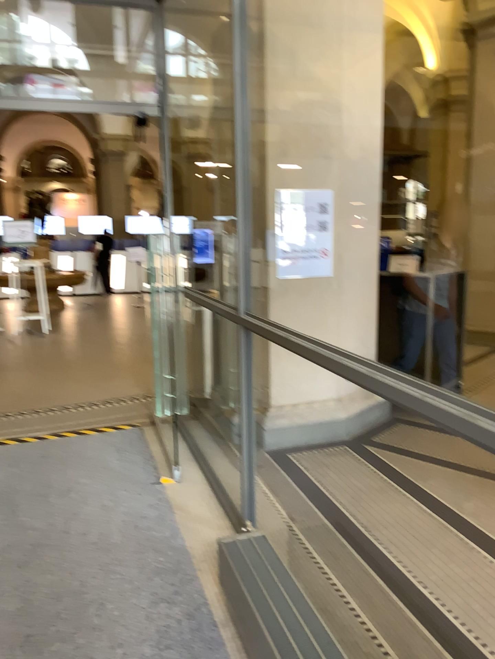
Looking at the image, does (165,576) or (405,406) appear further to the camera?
(165,576)

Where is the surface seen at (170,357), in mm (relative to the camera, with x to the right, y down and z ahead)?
(-500, 193, 3496)

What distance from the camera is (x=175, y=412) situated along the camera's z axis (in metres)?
3.51

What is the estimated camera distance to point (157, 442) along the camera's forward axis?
380 centimetres

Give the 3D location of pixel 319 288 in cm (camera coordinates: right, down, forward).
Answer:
(51, -28, 396)

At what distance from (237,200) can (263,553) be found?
216 centimetres

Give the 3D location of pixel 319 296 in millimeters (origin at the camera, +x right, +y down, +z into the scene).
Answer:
(516, -229, 3977)

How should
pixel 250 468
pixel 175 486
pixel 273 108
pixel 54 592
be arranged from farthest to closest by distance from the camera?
1. pixel 273 108
2. pixel 175 486
3. pixel 250 468
4. pixel 54 592

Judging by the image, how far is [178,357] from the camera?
11.5ft

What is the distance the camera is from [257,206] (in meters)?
3.91

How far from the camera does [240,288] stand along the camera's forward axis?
2604mm

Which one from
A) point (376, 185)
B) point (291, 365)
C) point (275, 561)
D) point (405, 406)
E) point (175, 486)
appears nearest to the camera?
point (405, 406)

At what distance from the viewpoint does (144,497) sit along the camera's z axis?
3.19 m

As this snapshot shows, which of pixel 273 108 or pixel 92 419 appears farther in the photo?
pixel 92 419

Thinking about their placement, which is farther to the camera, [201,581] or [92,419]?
[92,419]

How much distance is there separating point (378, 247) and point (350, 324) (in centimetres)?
73

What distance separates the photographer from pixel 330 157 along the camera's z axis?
3850mm

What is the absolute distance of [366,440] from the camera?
407cm

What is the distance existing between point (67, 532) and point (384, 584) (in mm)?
1592

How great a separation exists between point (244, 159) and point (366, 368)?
8.52 feet

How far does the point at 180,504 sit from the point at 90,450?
1.12 meters

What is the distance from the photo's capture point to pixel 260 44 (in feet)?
12.1

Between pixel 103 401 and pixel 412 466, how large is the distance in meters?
2.70
